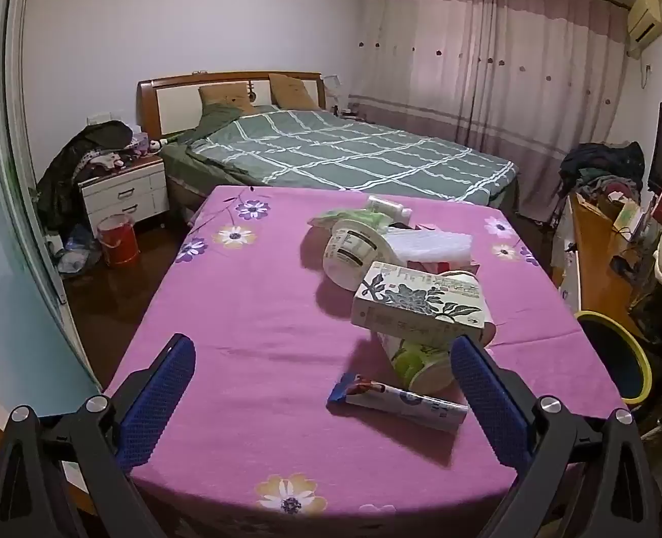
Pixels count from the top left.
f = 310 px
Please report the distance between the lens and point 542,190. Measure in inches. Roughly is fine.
96 in
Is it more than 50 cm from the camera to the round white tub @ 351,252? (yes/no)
No
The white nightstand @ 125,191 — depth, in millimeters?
1579 mm
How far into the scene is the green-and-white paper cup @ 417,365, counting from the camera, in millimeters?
261 mm
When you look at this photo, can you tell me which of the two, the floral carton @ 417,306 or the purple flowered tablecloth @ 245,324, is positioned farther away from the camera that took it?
The purple flowered tablecloth
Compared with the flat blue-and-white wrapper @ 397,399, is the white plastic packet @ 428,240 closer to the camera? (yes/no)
No
